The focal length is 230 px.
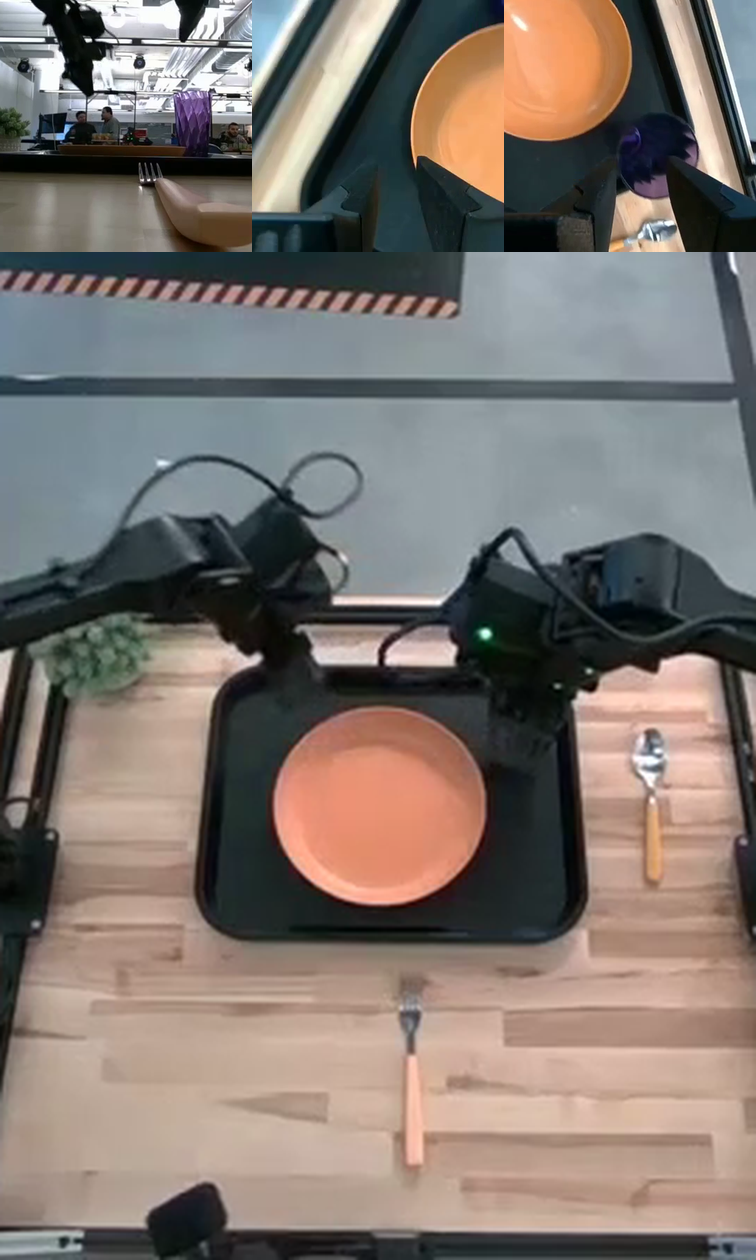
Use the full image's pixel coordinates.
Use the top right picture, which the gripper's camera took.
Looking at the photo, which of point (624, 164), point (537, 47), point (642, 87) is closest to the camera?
point (624, 164)

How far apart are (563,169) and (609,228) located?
11.88 inches

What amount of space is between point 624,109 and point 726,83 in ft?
0.645

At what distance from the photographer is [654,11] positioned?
1.221 ft

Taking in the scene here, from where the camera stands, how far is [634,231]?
403mm

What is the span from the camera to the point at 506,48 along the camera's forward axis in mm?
331

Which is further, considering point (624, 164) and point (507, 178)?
point (507, 178)

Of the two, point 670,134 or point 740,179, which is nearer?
point 670,134

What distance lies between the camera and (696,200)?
74 millimetres

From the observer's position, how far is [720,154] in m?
0.443

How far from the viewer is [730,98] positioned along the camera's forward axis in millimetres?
428

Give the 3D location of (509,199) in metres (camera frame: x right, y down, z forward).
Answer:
(-0.188, 0.114, 0.344)

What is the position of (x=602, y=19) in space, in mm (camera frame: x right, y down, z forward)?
(-42, -167, 353)

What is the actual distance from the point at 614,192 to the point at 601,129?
291 millimetres

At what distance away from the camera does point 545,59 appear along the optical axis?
346 millimetres

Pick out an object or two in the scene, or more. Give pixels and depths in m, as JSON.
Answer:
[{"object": "cup", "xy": [657, 162], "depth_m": 0.249}]

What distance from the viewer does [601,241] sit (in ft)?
0.225

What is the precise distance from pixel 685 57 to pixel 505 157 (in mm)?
347
